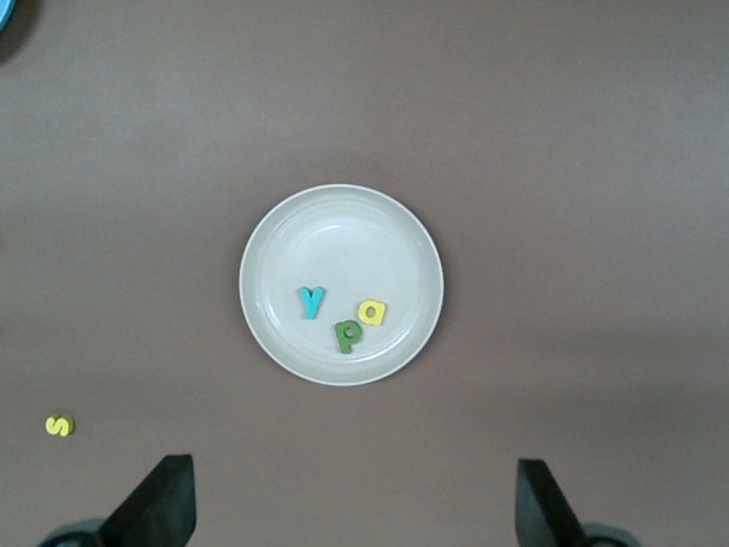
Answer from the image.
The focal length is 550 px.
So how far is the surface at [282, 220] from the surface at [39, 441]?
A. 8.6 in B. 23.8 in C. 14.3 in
C. 14.3 in
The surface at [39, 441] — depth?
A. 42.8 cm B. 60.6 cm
B. 60.6 cm
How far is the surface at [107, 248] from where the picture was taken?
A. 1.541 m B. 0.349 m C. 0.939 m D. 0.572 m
D. 0.572 m
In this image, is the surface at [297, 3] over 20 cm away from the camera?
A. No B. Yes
B. Yes
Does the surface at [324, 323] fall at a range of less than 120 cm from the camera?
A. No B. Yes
B. Yes
